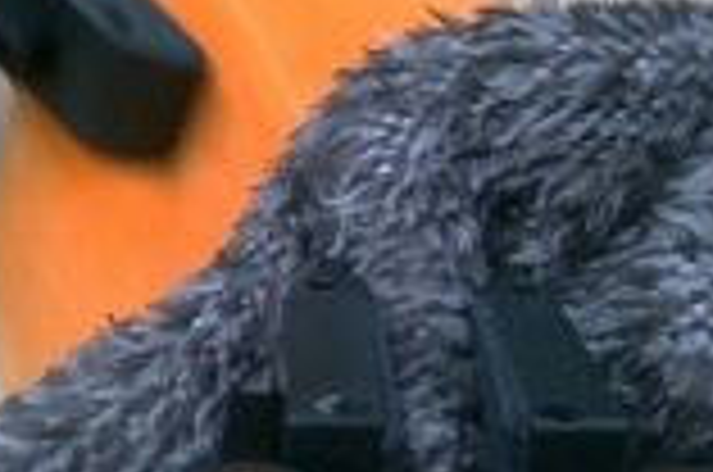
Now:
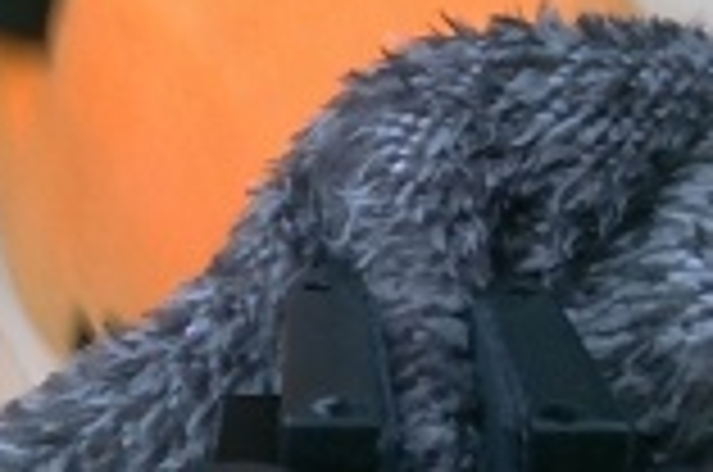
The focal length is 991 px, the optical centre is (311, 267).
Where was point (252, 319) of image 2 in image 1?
moved
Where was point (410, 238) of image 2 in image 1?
moved
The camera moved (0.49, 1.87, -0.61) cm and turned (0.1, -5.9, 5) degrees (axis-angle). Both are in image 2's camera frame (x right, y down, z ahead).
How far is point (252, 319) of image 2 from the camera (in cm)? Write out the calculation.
Match in image 1: it moved, so can't triangulate
Depth ≈ 9.2 cm
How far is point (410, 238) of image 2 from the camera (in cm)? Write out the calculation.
Match in image 1: it moved, so can't triangulate
Depth ≈ 9.3 cm
